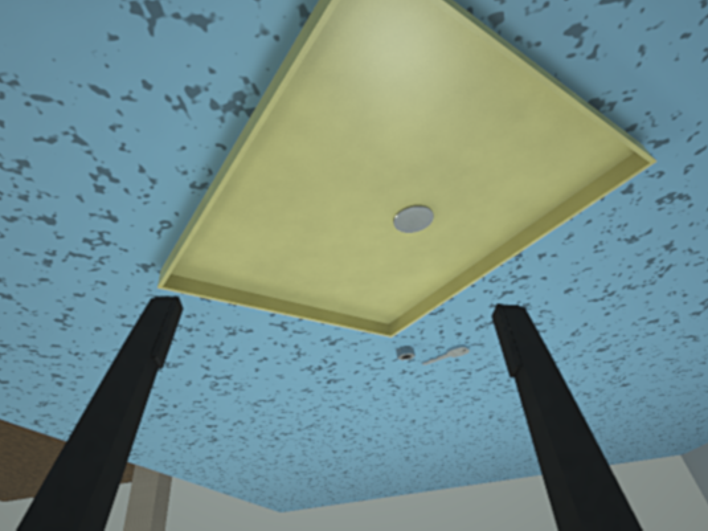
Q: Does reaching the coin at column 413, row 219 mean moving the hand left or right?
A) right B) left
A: A)
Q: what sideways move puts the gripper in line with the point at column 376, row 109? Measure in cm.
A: 1.7 cm right
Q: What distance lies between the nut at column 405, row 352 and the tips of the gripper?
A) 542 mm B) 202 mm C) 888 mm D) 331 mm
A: D)
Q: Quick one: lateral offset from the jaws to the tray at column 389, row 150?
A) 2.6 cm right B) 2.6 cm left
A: A)
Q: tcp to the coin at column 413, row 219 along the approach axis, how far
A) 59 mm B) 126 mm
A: B)
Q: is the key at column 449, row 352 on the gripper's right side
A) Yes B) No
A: A)
